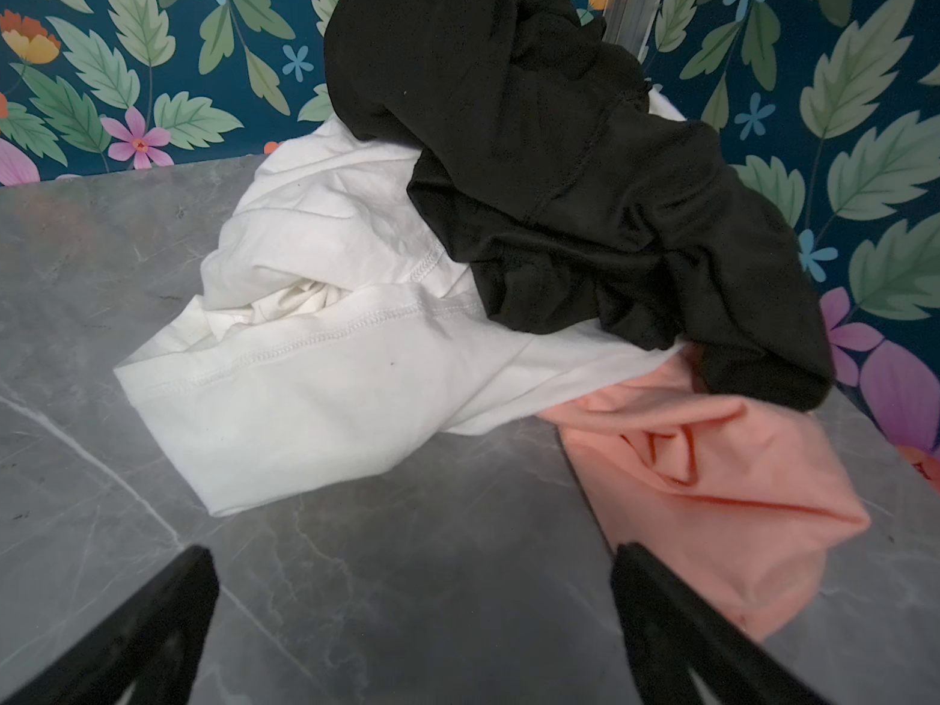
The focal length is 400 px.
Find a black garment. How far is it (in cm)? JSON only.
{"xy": [599, 215], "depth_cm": 17.4}
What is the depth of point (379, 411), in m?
0.17
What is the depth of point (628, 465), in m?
0.17
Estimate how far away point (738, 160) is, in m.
0.31
